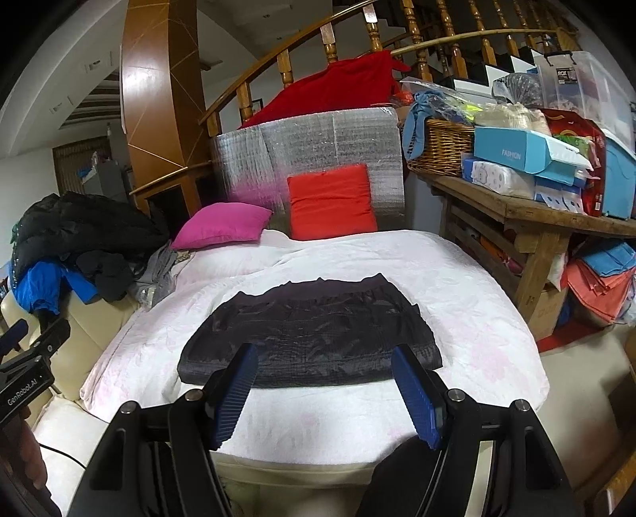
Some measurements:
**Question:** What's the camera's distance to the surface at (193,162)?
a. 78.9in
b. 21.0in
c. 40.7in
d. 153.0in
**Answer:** c. 40.7in

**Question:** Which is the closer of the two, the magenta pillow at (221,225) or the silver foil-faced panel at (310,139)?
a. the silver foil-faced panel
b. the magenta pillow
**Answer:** b. the magenta pillow

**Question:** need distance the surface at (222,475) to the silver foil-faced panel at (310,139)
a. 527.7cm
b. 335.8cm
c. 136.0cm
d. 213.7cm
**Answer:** c. 136.0cm

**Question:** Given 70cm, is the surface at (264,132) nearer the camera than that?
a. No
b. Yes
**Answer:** a. No

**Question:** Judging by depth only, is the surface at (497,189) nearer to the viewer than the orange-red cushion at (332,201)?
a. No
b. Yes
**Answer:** b. Yes

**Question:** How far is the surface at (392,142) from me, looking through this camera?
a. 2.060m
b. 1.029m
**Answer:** b. 1.029m

